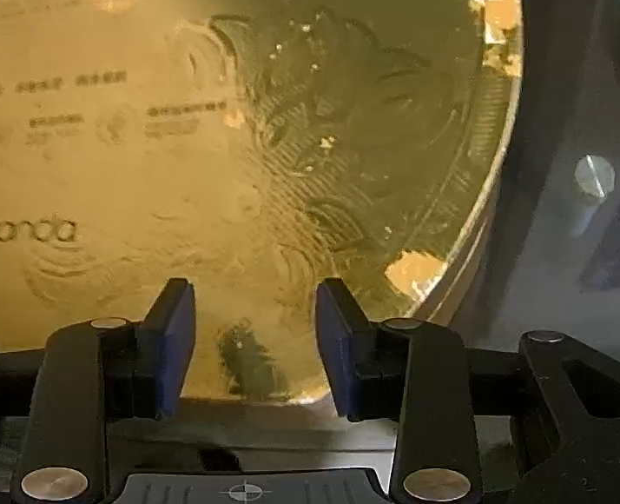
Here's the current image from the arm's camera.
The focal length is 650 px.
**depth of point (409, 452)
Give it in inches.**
2.7 in.

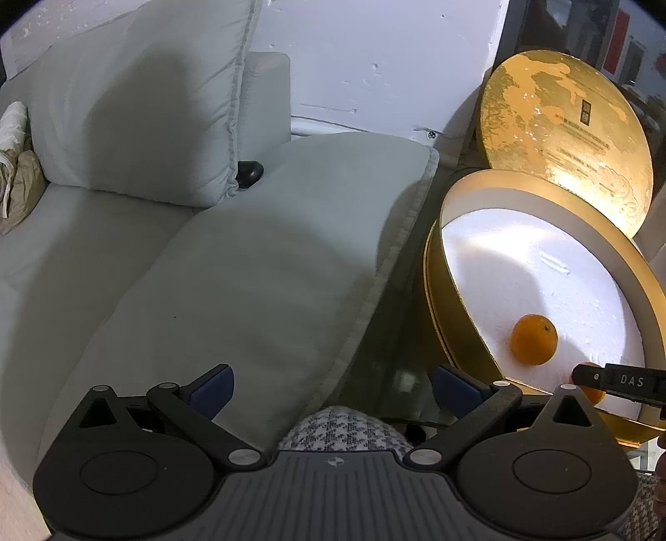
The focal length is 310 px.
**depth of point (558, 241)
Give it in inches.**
14.2 in.

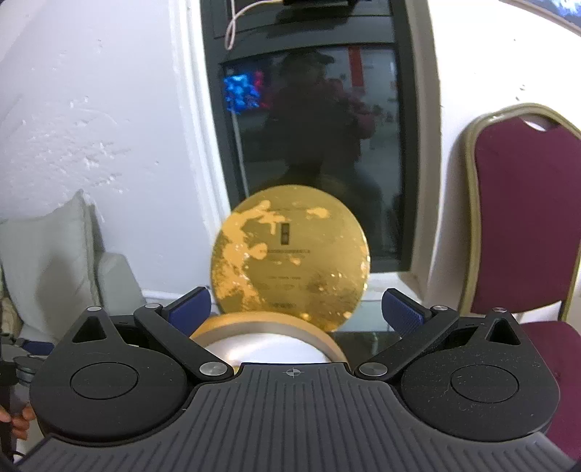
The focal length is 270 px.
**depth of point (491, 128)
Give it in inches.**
15.2 in.

